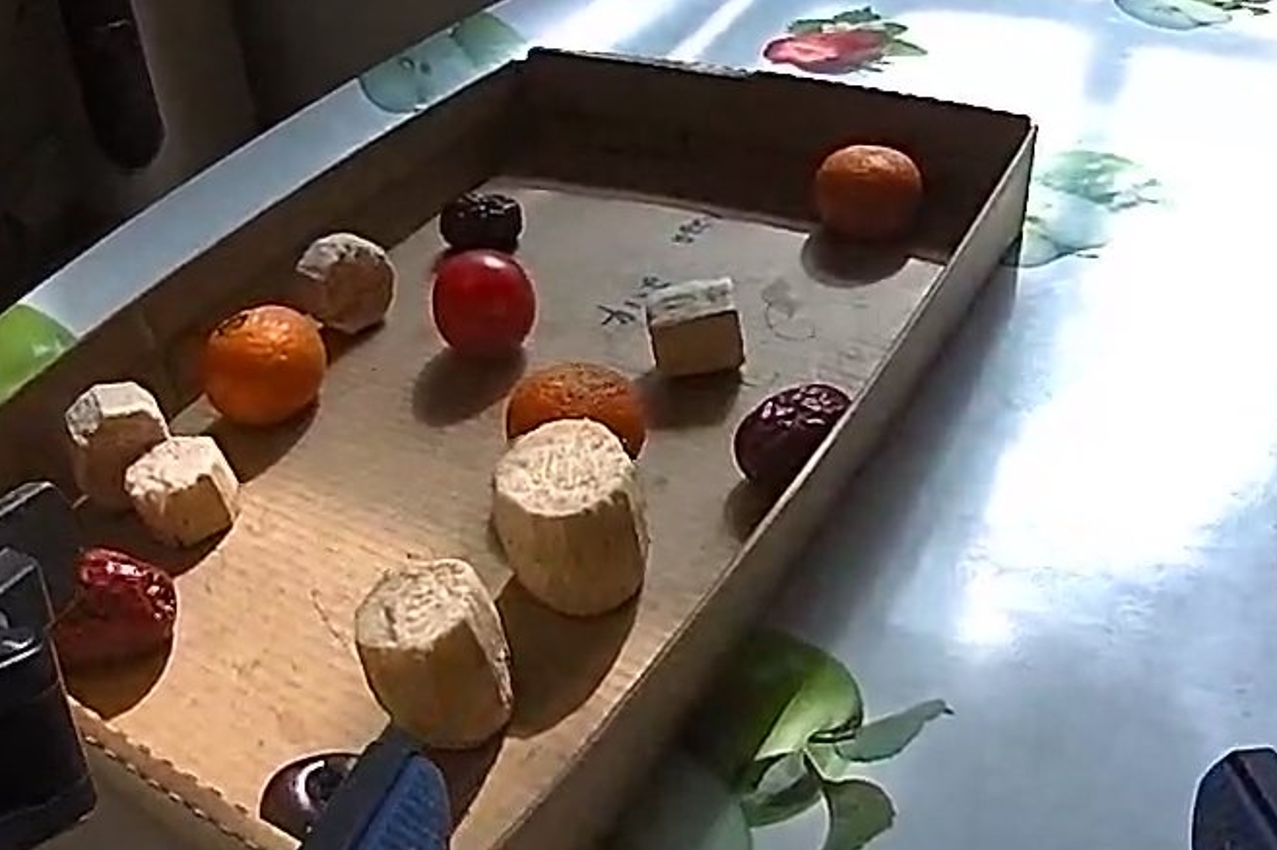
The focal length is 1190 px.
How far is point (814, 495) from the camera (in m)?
0.251
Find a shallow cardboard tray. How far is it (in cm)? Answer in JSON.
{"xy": [645, 171], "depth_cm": 41.6}
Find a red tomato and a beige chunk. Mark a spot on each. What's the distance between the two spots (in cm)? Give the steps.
Red tomato: at (484, 295), depth ≈ 31.1 cm
Beige chunk: at (429, 637), depth ≈ 20.6 cm
Difference in the image plane ≈ 7.7 cm
Depth difference = 31.1 - 20.6 = 10.5 cm
Straight-line distance = √(difference in the image plane² + depth difference²) = √(7.7² + 10.5²) = 13.0 cm
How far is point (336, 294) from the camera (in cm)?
32.9
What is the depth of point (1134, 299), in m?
0.346
